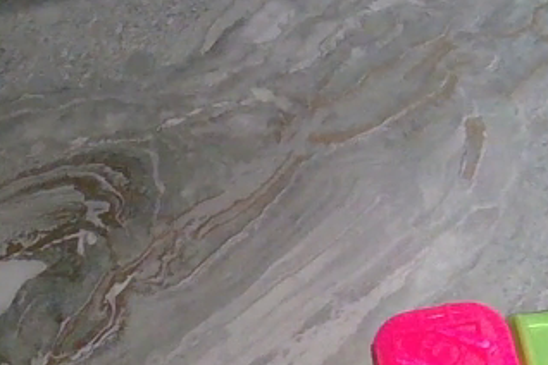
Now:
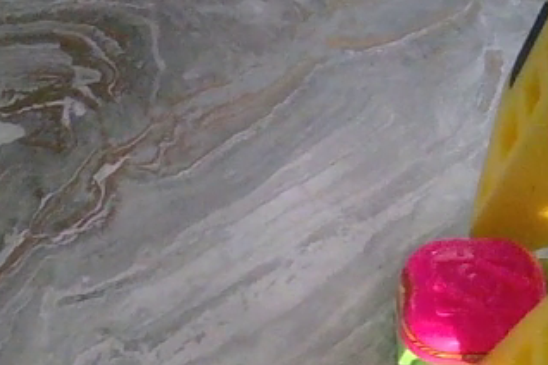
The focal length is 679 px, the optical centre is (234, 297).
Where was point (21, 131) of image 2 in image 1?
[43, 265]
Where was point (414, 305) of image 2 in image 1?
out of view
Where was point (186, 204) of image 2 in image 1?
[188, 309]
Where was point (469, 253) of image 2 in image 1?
[432, 322]
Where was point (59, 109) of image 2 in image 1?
[75, 241]
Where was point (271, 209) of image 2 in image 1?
[266, 302]
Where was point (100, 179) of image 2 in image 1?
[111, 298]
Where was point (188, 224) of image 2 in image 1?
[190, 328]
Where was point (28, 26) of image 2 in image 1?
[48, 174]
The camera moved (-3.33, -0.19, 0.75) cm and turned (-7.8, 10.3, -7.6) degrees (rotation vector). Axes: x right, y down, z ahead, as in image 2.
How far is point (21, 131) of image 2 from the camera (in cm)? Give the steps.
In image 1: (43, 265)
Lens distortion: small
Without the rotation = (43, 265) rotated by (7.8, -10.3, 7.6) degrees = (-89, 129)
Shift in x = -89 - 21 = -110 px
Pixels from centre = -89 - 234 = -323 px
Depth = (focal length * move right - pixels from centre * move ahead) / shift = (679 * (-3.33) - (-323) * 0.75) / (-110) = (-2261.07 - (-242.25)) / (-110) = -2018.82 / (-110) = 18.4 cm
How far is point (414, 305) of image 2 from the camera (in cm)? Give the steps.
In image 1: out of view, so can't triangulate
Depth by eye ≈ 13.9 cm
